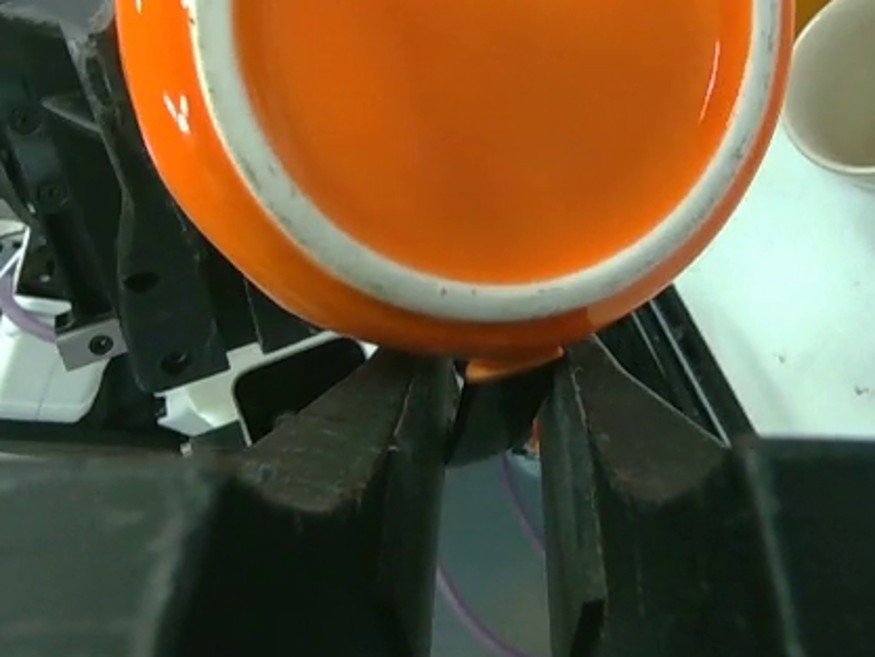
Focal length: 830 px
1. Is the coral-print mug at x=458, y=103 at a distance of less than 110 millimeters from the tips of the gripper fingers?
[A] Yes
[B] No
A
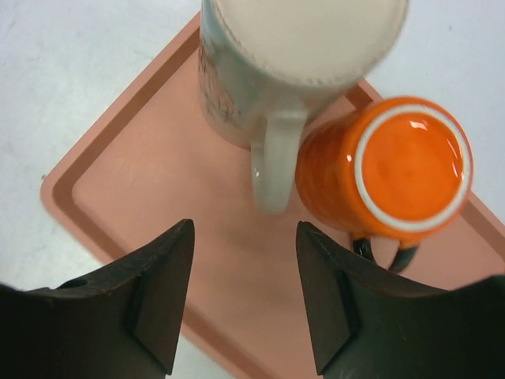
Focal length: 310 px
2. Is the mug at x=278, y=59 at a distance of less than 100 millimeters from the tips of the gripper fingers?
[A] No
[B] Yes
B
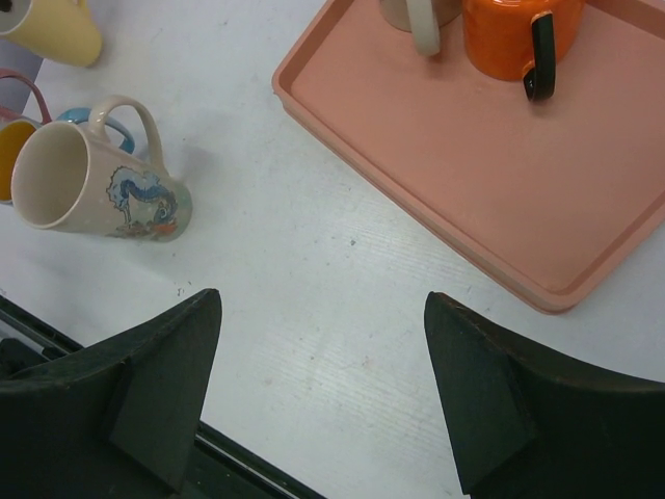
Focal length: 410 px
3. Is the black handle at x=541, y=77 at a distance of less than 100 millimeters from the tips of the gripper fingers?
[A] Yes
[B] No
B
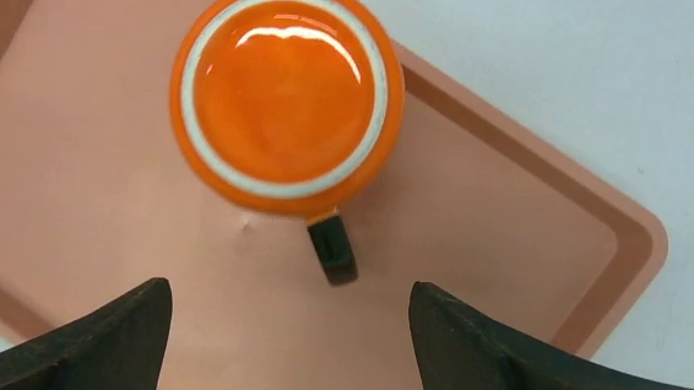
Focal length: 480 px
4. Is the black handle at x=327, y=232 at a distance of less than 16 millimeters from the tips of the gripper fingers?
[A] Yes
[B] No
B
